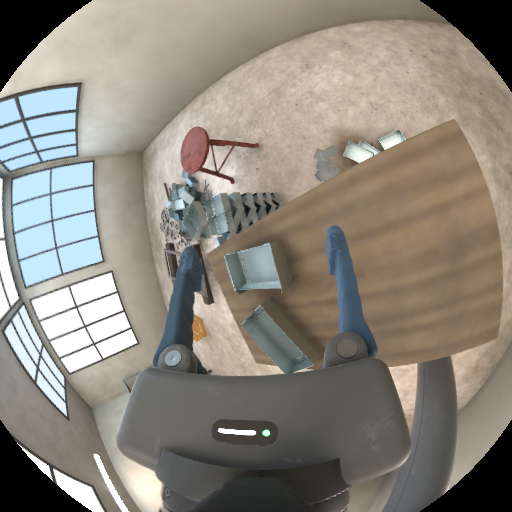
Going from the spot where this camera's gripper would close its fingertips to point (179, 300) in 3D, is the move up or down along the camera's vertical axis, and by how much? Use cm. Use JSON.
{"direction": "down", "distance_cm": 3.6}

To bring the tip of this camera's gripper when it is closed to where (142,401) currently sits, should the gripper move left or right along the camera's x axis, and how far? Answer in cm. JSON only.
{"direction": "left", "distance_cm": 4.6}

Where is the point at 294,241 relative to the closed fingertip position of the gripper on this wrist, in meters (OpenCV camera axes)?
(0.069, -0.022, 0.172)

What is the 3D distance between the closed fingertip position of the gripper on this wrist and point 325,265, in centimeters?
18.9

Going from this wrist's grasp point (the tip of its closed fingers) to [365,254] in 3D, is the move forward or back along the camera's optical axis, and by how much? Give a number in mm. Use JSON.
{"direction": "forward", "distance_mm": 90}

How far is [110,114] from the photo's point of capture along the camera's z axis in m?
1.111

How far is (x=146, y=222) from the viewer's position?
9.371 feet

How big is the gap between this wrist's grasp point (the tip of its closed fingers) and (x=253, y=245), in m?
0.243

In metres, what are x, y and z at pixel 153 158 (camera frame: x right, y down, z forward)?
(-1.594, -1.516, 2.255)

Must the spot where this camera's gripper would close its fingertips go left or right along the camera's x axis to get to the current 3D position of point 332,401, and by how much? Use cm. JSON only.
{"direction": "right", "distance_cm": 1.7}

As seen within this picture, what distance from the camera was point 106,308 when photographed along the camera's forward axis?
91.46 inches

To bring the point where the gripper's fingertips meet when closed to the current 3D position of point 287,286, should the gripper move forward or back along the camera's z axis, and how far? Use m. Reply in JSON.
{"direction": "forward", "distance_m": 0.183}

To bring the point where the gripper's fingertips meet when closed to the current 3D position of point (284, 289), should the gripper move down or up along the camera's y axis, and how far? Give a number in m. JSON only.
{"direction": "down", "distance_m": 0.072}

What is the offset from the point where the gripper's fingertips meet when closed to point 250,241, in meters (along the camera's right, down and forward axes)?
(-0.018, -0.027, 0.245)

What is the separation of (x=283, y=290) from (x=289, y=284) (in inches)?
0.87

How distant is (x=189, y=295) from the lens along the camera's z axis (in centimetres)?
13.0

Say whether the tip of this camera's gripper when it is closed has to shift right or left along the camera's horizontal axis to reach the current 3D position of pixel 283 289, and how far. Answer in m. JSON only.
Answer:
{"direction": "right", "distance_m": 0.048}

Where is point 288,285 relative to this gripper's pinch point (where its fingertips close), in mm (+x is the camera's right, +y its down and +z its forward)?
(60, 66, 185)
